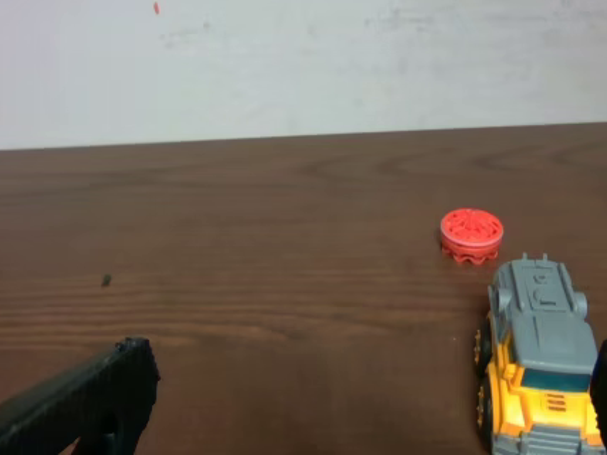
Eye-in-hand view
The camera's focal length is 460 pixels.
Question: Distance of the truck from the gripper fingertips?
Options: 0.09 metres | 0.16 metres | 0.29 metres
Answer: 0.16 metres

